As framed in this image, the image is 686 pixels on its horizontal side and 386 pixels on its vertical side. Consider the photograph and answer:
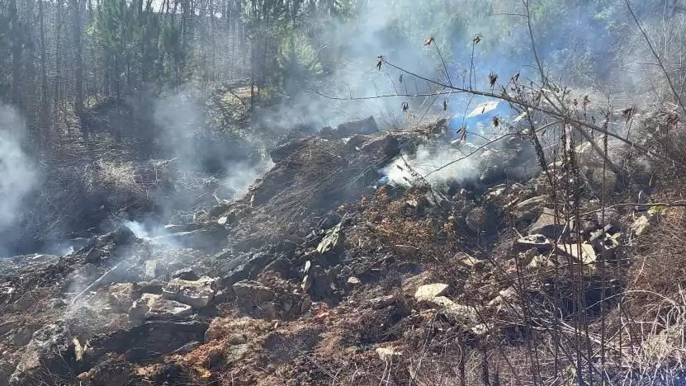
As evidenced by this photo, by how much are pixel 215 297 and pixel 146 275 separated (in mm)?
1938

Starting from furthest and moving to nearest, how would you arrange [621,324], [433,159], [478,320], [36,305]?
[433,159]
[36,305]
[478,320]
[621,324]

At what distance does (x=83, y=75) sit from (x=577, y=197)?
889 inches

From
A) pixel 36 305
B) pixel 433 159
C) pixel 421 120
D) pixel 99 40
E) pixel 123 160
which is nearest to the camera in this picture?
pixel 36 305

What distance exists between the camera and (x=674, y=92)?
6.41 m

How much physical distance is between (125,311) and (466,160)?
5.36 meters

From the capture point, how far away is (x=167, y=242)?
10248 mm

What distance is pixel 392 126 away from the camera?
43.4ft

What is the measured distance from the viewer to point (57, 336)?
5.94 meters

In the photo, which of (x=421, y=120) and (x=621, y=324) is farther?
(x=421, y=120)

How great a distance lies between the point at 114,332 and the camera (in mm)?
6156

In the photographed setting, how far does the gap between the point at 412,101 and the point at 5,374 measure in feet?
40.6

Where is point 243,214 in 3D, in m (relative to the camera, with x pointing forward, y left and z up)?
(10.59, 1.71, -0.37)

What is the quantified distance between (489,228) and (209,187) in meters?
7.96

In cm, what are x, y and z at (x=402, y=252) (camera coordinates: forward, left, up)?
(727, -72, -72)

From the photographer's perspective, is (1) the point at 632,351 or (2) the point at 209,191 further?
(2) the point at 209,191

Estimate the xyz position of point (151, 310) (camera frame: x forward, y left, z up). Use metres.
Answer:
(6.59, 2.01, -1.24)

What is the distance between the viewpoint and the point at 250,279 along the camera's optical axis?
25.6 feet

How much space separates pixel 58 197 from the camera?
13440 millimetres

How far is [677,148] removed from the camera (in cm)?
646

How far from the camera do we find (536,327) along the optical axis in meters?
3.37

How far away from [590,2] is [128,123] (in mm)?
15568

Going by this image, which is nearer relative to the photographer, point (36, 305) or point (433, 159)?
point (36, 305)
